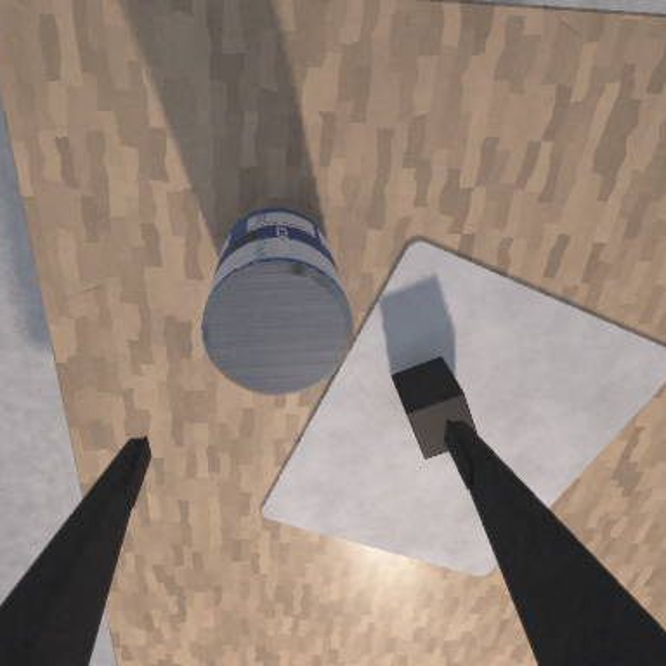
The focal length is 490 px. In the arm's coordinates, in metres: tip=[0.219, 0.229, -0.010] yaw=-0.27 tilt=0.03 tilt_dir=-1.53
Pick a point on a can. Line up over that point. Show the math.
Can: at (276, 306)
Where the gripper would land: (289, 324)
Gap right in the picture ≈ -0.005 m
Gap up in the picture ≈ 0.010 m
Picture right, in the arm's axes = (cos(yaw), sin(yaw)) = (cos(-0.27), sin(-0.27)) = (0.964, -0.267)
Picture up, in the arm's axes = (-sin(yaw), cos(yaw)) = (0.267, 0.964)
Move = gap right × picture right + gap up × picture up = -0.005 × (0.964, -0.267) + 0.010 × (0.267, 0.964) = (-0.002, 0.011) m
New position = tip + move = (0.219, 0.229) + (-0.002, 0.011) = (0.217, 0.240) m
Distance to move = √((-0.002)² + 0.011²) = 0.011 m
Already lined up (within 0.02 m)? 0.011 < 0.02, so yes
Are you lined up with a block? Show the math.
Block: at (432, 403)
Where the gripper would land: (289, 324)
Gap right in the picture ≈ 0.095 m
Gap up in the picture ≈ -0.095 m
Picture right, in the arm's axes = (cos(yaw), sin(yaw)) = (cos(-0.27), sin(-0.27)) = (0.964, -0.267)
Picture up, in the arm's axes = (-sin(yaw), cos(yaw)) = (0.267, 0.964)
Move = gap right × picture right + gap up × picture up = 0.095 × (0.964, -0.267) + (-0.095) × (0.267, 0.964) = (0.066, -0.117) m
New position = tip + move = (0.219, 0.229) + (0.066, -0.117) = (0.285, 0.112) m
Distance to move = √(0.066² + (-0.117)²) = 0.134 m
Lined up (within 0.02 m)? 0.134 ≥ 0.02, so no
